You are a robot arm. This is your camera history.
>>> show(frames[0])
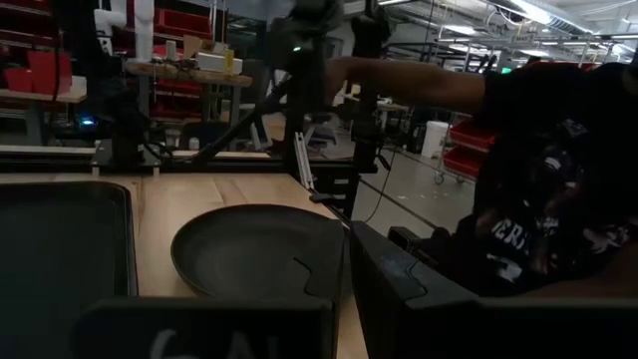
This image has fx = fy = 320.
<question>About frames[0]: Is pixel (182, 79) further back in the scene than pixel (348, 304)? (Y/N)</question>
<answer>Y.</answer>
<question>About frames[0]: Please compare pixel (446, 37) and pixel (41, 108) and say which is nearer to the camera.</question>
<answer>pixel (41, 108)</answer>
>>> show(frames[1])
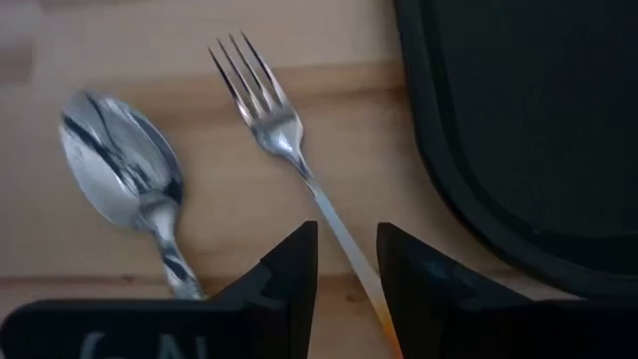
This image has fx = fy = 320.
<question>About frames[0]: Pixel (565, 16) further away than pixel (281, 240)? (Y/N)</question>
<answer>Y.</answer>
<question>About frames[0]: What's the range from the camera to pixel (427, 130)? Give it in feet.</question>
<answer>17.1 feet.</answer>
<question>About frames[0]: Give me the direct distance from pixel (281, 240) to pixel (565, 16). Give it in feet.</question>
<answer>About 20.6 feet apart.</answer>
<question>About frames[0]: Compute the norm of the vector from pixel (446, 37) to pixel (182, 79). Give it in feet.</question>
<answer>approx 15.0 feet</answer>
